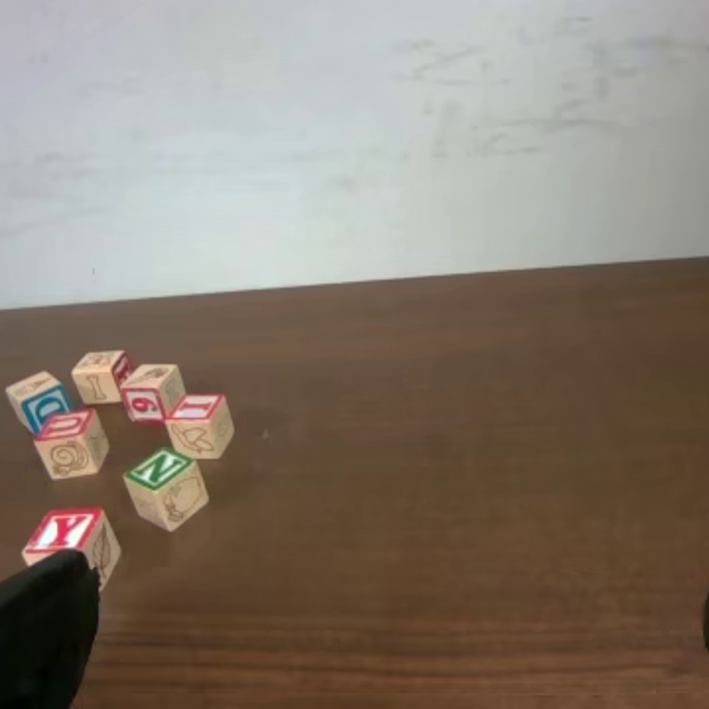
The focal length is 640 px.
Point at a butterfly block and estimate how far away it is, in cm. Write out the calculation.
Location: (164, 483)
Edge pixels: (138, 509), (198, 467)
Size in the image = sqrt((198 - 138)**2 + (509 - 467)**2) = 73 px
Physical size ~ 4.0 cm
Depth = focal length * physical size / size in the image = 640 * 4.0 / 73 = 35.1 cm
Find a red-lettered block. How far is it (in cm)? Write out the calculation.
Location: (73, 530)
Edge pixels: (38, 528), (119, 554)
Size in the image = sqrt((119 - 38)**2 + (554 - 528)**2) = 85 px
Physical size ~ 4.2 cm
Depth = focal length * physical size / size in the image = 640 * 4.2 / 85 = 31.6 cm
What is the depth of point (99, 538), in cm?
32.3
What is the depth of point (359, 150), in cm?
57.7
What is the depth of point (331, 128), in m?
0.569
